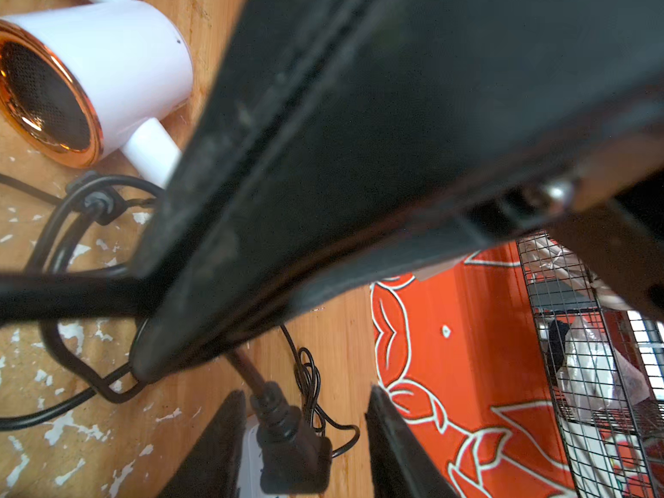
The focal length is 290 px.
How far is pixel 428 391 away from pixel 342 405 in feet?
0.738

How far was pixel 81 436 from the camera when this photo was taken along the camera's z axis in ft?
0.566

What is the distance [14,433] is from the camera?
14.7 centimetres

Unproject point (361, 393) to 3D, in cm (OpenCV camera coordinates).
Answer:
(4.8, 22.9, 50.7)

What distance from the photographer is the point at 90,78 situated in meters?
0.144

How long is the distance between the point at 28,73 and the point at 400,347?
0.642 m

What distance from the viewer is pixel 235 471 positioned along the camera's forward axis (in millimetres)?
82

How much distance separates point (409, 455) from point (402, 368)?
1.941ft

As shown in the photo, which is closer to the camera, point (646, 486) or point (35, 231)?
point (35, 231)

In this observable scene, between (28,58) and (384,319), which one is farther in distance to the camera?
(384,319)

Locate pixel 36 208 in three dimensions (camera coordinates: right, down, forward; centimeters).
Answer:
(-18.8, -2.4, 16.6)

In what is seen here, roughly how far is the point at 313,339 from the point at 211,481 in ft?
1.174

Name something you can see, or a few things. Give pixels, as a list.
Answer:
- white power strip [249,460]

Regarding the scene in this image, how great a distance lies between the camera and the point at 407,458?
0.071m

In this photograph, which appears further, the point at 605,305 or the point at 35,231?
the point at 605,305

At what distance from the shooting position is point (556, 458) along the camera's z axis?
19.37 inches

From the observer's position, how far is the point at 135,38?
16.8cm

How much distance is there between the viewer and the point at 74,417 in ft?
0.559
